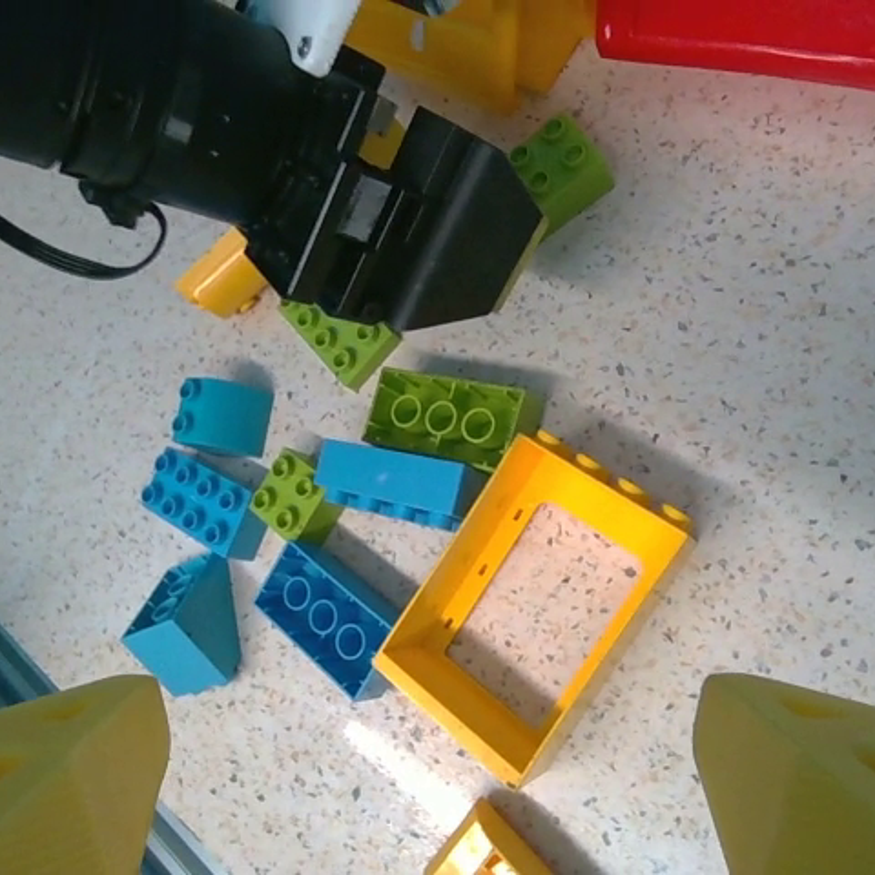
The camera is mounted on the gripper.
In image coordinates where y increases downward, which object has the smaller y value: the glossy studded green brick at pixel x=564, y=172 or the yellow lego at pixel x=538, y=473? the glossy studded green brick
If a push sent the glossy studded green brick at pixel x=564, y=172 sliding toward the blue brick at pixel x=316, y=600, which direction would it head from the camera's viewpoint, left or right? left
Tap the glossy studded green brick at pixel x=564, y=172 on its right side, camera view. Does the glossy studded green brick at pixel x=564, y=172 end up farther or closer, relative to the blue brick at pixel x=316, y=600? closer
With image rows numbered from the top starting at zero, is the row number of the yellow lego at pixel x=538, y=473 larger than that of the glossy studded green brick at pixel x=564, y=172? yes
